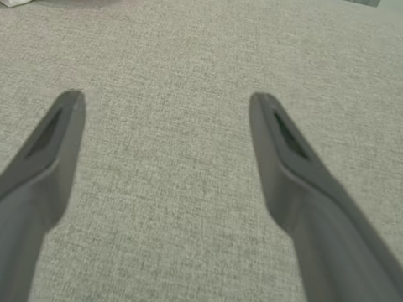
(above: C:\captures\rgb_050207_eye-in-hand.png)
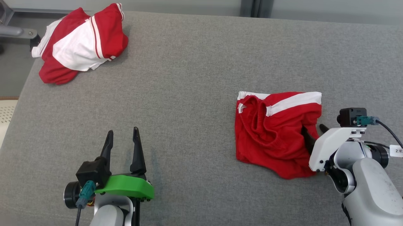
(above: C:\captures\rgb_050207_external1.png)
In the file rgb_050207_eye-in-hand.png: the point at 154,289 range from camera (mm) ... 173
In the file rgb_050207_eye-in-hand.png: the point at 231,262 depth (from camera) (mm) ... 187
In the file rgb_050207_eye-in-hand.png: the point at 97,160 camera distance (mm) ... 204
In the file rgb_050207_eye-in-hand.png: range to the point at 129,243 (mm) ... 182
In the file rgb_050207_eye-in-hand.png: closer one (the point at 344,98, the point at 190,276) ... point at 190,276
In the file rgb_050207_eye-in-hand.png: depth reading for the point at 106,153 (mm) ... 208
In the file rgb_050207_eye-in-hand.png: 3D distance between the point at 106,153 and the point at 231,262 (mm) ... 78
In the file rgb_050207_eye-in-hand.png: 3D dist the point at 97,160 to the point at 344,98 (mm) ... 163
